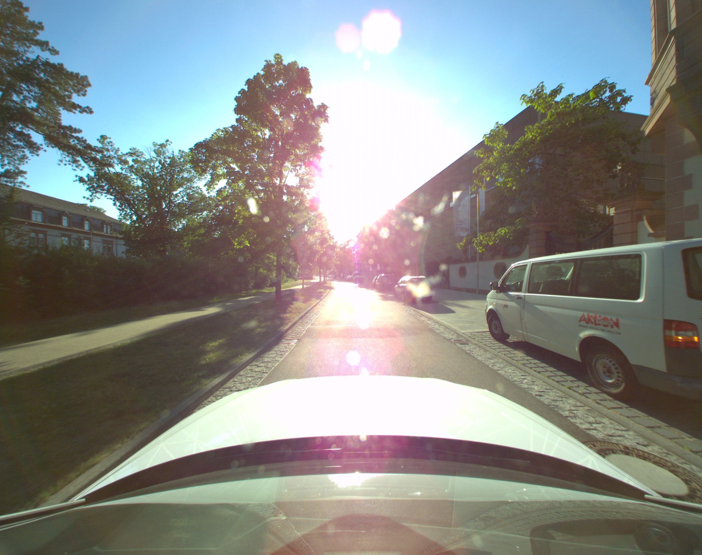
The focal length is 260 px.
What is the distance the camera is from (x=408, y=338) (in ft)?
21.7

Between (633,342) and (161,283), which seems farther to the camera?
(161,283)

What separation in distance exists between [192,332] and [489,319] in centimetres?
755

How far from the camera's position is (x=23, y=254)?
6610 mm

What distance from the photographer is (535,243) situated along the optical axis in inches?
516

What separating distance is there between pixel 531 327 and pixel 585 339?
1.11m

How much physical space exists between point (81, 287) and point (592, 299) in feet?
40.6

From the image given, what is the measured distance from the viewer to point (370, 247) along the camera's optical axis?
51.0 meters

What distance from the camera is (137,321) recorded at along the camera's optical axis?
7.72 meters

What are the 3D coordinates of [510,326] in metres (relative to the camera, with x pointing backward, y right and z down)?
(-5.76, 3.39, 1.10)

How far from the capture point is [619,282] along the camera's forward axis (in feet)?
10.7

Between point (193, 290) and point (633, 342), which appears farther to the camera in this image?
point (193, 290)

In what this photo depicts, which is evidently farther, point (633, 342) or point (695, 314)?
point (633, 342)

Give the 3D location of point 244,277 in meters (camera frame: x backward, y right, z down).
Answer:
(-20.44, -8.64, 0.16)

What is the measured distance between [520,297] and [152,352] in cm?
722

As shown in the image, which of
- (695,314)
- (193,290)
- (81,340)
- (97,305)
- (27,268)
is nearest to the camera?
(695,314)

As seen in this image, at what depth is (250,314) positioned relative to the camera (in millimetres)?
9455

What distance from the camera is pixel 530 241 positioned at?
13.6 m

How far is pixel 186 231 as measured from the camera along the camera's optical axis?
45.0 metres

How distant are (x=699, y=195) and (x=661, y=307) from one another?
19.5 feet

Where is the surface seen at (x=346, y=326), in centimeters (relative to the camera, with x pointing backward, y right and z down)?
(-822, -28, 154)

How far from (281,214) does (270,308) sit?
3.75 metres

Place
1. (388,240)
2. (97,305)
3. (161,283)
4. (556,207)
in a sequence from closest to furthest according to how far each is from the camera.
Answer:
(97,305)
(161,283)
(556,207)
(388,240)
